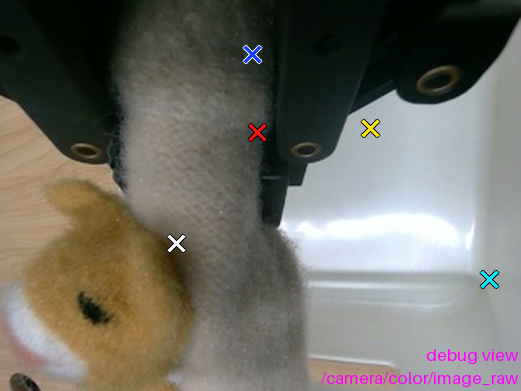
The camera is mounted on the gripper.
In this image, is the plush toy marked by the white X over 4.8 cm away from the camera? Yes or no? yes
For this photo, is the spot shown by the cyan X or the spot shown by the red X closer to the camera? the spot shown by the red X
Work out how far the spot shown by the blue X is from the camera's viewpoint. 7.0 cm
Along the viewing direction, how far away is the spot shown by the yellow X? 23.2 cm
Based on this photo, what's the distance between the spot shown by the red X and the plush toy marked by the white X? 2.9 cm
